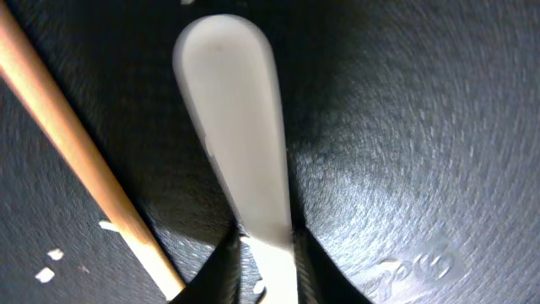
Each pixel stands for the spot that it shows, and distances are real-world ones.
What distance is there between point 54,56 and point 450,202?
0.120 metres

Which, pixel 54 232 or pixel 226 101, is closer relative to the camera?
pixel 226 101

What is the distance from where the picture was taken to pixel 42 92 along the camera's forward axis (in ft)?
0.219

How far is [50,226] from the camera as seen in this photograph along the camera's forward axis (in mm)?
92

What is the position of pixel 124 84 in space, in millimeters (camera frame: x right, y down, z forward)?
(-36, -17, 69)

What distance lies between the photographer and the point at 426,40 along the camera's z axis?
0.068 metres

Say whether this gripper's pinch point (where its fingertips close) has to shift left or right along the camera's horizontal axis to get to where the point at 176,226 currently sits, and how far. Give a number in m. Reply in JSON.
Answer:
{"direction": "left", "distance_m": 0.030}

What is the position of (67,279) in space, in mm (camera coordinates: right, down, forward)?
(-76, 49, 103)

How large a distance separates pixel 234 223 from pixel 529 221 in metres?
0.099

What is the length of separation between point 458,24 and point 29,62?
0.104m

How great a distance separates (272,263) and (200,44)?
0.071 metres

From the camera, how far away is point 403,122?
77 mm

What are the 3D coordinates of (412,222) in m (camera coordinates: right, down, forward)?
(0.049, 0.024, 0.092)

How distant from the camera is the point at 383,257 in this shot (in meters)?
0.098

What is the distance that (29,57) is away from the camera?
0.065m

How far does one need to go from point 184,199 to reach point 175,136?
2.2cm

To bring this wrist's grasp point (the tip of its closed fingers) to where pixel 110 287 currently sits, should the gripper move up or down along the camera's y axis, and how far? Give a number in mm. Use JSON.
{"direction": "down", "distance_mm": 18}

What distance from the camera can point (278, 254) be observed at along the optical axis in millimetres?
91

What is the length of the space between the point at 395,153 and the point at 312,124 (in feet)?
0.090

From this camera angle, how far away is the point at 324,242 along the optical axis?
0.095m

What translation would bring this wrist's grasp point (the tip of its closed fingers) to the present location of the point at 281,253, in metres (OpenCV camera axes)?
(0.005, -0.001, -0.004)

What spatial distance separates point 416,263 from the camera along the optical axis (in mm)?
100

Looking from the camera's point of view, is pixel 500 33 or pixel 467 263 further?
pixel 467 263

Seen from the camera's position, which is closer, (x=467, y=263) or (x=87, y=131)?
(x=87, y=131)

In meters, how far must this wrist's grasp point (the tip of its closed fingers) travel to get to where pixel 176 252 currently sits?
0.032
